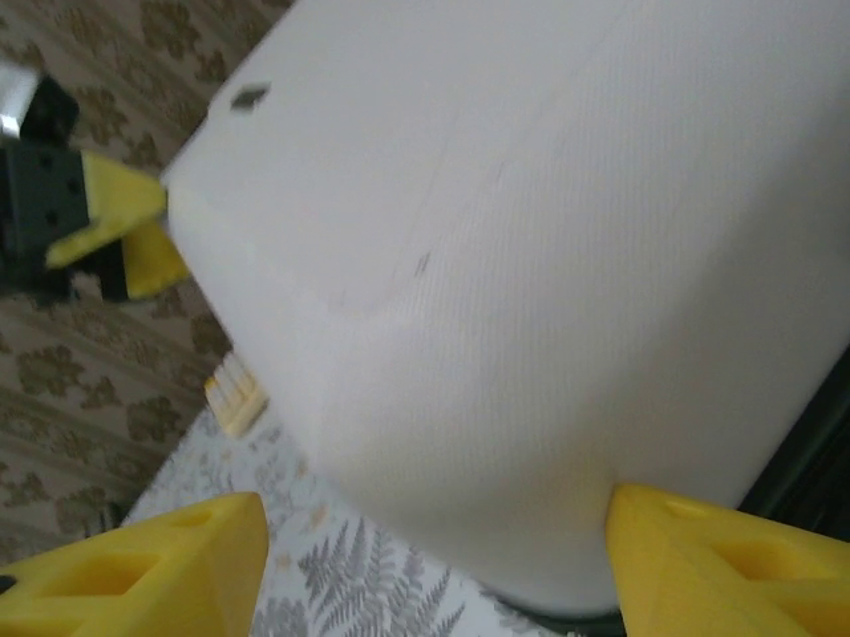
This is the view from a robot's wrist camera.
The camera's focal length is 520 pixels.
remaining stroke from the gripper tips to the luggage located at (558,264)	1.0cm
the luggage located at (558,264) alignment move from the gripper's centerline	right: 2.0cm, then up: 4.4cm
